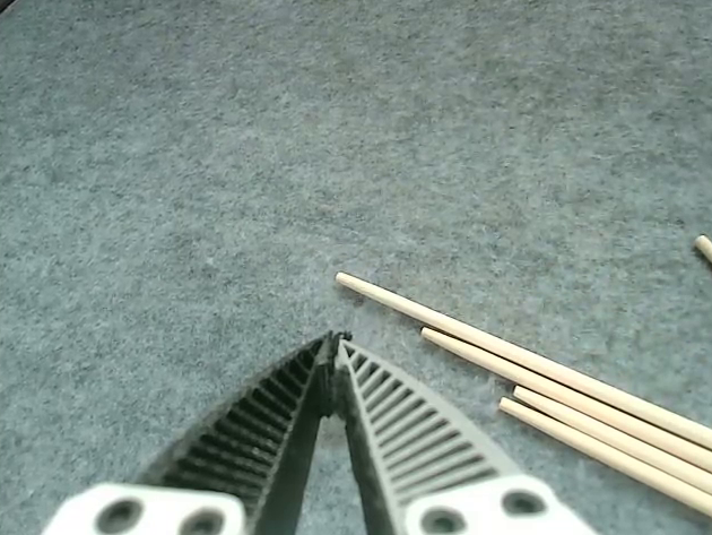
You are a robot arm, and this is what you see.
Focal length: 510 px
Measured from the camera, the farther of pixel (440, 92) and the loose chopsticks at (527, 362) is pixel (440, 92).
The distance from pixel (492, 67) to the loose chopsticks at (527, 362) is 0.16m.
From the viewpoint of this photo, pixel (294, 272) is 0.22m away.
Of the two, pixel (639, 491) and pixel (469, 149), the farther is pixel (469, 149).
